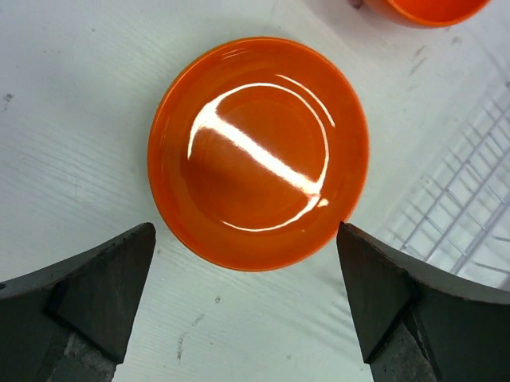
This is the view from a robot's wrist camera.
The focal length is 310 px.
<question>Seen from the camera, does the shiny orange bowl at [429, 13] have to move closer or farther to get over to the dish rack at [450, 223]?</question>
<answer>Farther.</answer>
<question>Based on the image, is the red-orange plate at [257, 155] less than 65 millimeters across?</question>
<answer>No.</answer>
<question>Going by the image alone, is the shiny orange bowl at [429, 13] on the right or the left of the red-orange plate at [257, 155]?</question>
<answer>Right.</answer>
